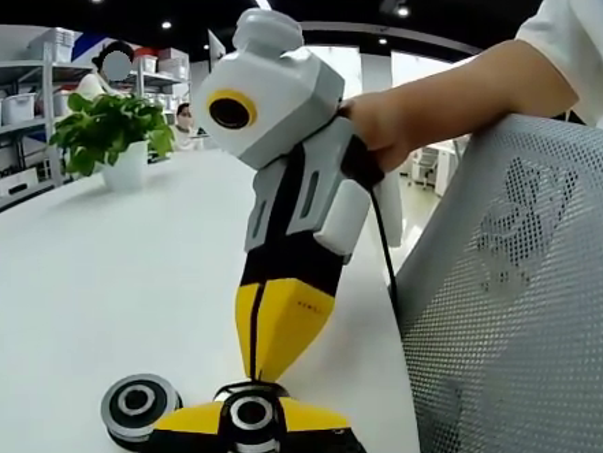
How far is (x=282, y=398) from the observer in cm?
10.4

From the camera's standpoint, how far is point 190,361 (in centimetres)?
15.8

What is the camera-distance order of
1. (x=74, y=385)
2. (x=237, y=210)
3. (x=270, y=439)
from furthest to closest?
(x=237, y=210) > (x=74, y=385) > (x=270, y=439)

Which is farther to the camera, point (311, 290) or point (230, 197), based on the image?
point (230, 197)

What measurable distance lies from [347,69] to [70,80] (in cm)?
473.6

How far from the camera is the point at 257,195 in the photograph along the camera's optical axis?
0.19 m

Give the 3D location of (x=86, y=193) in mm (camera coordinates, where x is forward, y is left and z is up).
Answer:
(703, 641, 127)

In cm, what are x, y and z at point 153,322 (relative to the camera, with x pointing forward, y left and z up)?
(19.1, 11.2, -7.1)

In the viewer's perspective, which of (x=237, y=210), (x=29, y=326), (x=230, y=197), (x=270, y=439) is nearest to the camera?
(x=270, y=439)

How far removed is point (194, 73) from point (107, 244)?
595.1cm

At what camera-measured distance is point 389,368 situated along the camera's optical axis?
0.529 ft

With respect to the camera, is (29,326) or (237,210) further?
(237,210)

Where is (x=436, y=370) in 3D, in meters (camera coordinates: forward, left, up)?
(0.160, -0.094, -0.090)

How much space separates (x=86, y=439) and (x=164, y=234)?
11.92 inches

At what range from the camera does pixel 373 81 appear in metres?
5.15

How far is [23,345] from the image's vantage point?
0.14 meters

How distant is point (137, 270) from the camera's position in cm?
26.8

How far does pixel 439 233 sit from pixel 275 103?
0.17 meters

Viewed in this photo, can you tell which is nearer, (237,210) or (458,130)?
(458,130)

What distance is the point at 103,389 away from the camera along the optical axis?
0.406 ft

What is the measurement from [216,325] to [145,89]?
4.51 m

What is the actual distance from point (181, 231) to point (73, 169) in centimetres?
53.4

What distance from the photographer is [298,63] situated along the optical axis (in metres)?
0.14
